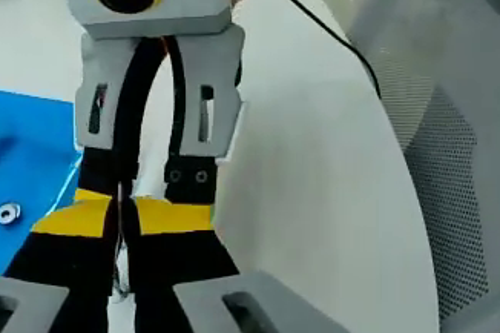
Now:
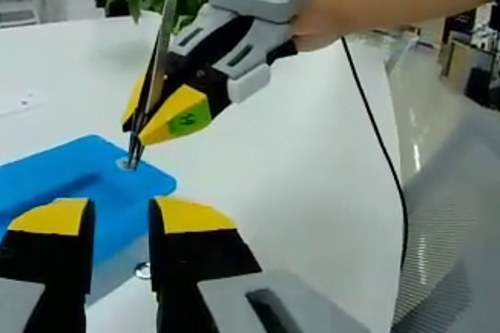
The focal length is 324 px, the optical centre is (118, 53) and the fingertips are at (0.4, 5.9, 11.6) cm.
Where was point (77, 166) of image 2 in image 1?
out of view
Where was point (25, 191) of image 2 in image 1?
out of view
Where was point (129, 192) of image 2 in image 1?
[49, 142]
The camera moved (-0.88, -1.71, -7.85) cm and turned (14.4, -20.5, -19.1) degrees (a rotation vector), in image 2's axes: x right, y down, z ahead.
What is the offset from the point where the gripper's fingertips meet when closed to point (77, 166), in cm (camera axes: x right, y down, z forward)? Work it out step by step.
Same point in image 1: out of view, so can't triangulate
Depth by eye ≈ 34.0 cm
Right of the camera ≈ -4.5 cm
Down from the camera ≈ 12.5 cm
From the fingertips = (right, down, depth) - fingertips = (-4.5, 12.5, 34.0) - (0.4, 5.9, 11.6) = (-4.9, 6.6, 22.4) cm
If I closed now, would that point be between the fingertips? no
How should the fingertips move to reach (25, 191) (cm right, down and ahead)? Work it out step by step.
Same point in image 1: out of view, so can't triangulate
Depth by eye ≈ 29.5 cm
Right of the camera ≈ -9.4 cm
Down from the camera ≈ 13.9 cm
From the fingertips = (right, down, depth) - fingertips = (-9.4, 13.9, 29.5) - (0.4, 5.9, 11.6) = (-9.8, 8.0, 17.9) cm
If I closed now, would that point be between the fingertips? no
